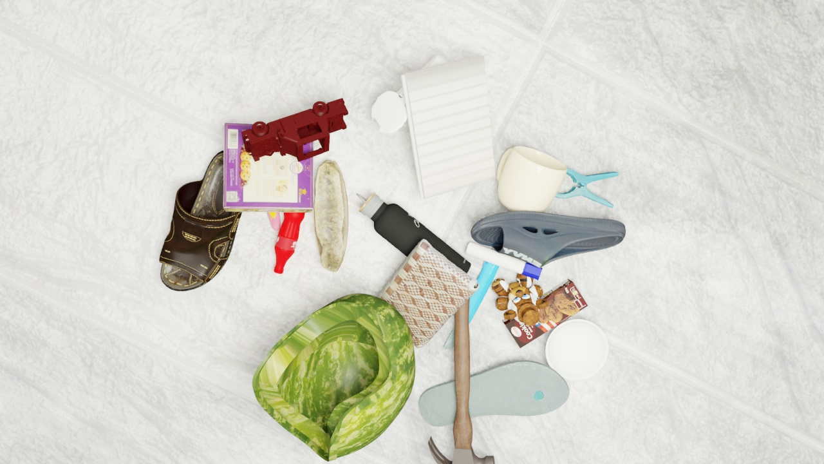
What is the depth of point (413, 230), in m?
0.992
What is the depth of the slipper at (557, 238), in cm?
99.5
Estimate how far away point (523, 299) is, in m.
0.979
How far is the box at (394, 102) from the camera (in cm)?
98.5
